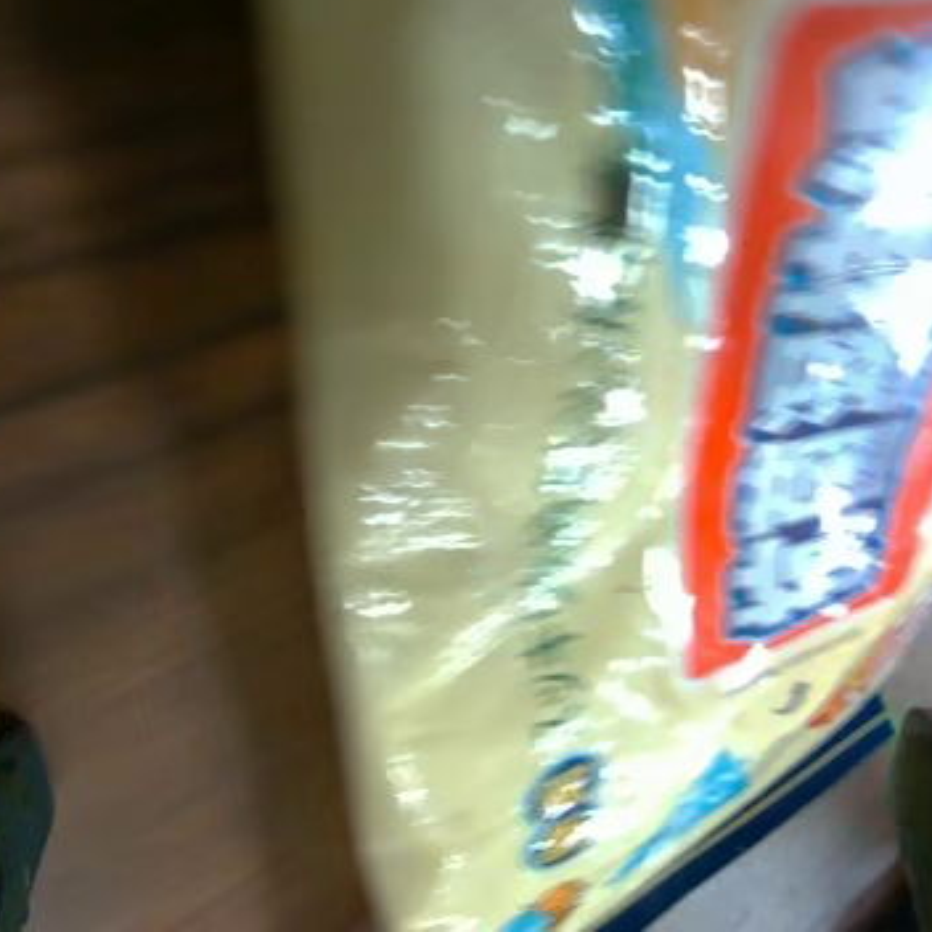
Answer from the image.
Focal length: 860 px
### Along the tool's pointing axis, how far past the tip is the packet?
2.2cm along the approach axis.

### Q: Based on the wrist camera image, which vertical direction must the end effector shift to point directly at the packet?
Nudge it up.

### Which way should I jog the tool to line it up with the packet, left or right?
Should be right.

